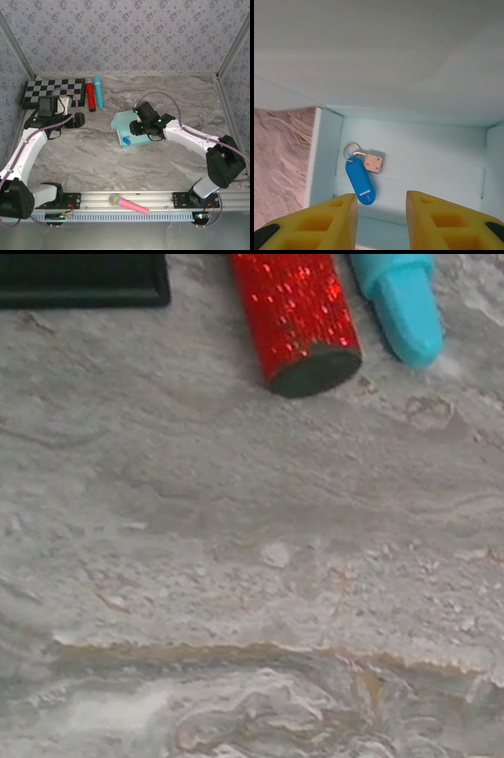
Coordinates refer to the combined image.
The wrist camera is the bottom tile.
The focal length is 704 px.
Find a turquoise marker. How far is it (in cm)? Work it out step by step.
Pixel: (379, 254)
Endpoints: (355, 276), (430, 254)
Apparent size = sqrt((430 - 355)**2 + (276 - 254)**2) = 78 px
Real size ~ 3.2 cm
Depth = focal length * real size / apparent size = 704 * 3.2 / 78 = 28.9 cm
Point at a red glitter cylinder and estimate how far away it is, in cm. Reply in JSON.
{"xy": [290, 273], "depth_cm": 25.8}
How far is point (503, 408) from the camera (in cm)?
31.2
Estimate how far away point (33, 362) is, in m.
0.26
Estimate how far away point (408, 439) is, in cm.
29.7
